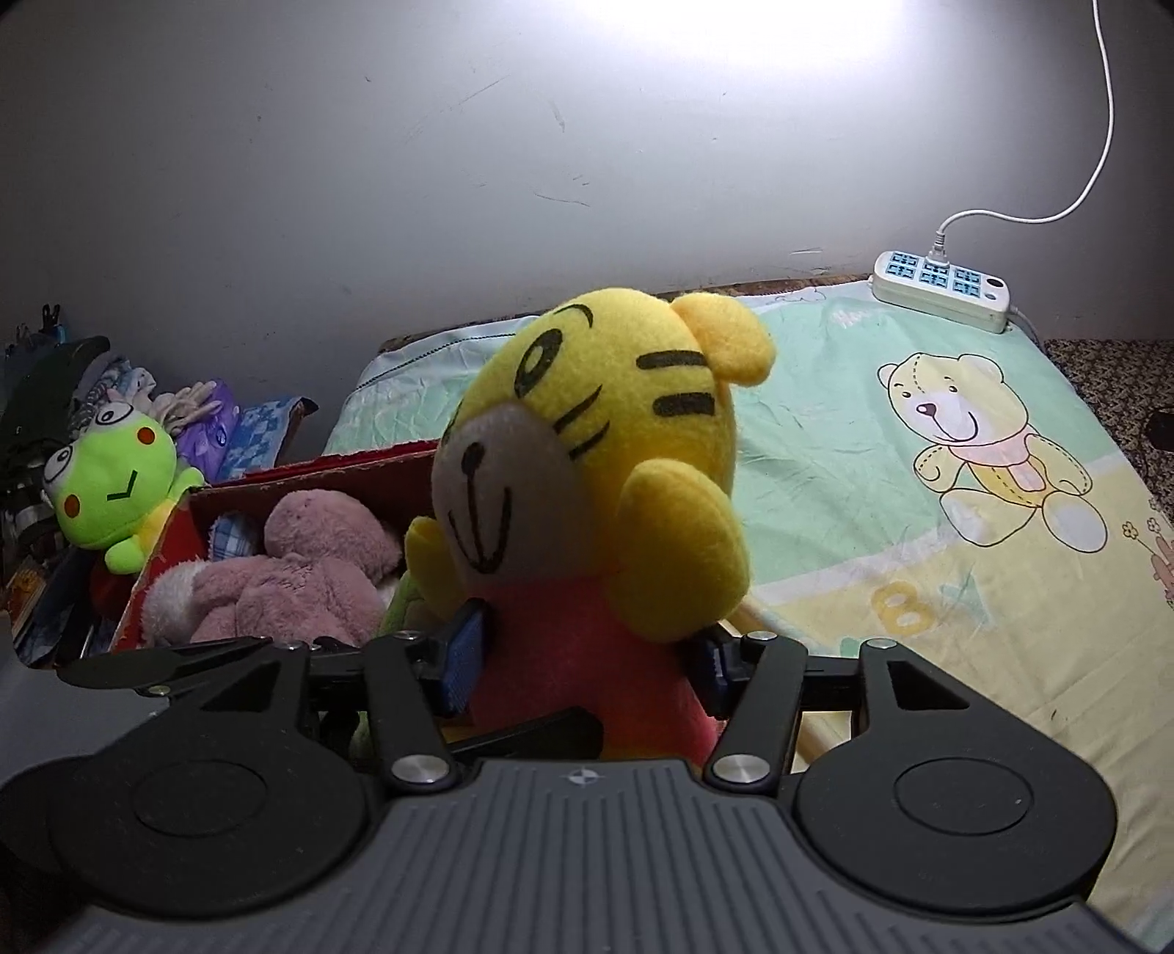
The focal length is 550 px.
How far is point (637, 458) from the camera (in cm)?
11.4
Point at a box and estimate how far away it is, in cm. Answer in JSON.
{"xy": [393, 481], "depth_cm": 26.7}
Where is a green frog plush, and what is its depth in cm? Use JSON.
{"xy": [116, 485], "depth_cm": 33.9}
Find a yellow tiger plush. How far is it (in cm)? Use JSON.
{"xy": [585, 465], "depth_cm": 11.7}
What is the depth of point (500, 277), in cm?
61.6
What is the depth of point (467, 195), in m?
0.543
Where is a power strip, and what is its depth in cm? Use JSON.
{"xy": [943, 289], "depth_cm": 48.3}
